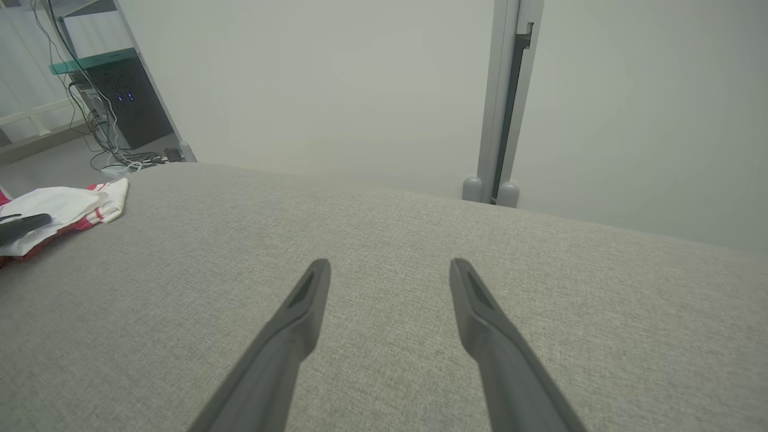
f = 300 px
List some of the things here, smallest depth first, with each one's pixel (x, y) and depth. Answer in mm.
- red and white cloth: [70, 209]; 308 mm
- white partition panel: [651, 116]; 422 mm
- white partition panel: [388, 93]; 590 mm
- black computer tower: [142, 120]; 1834 mm

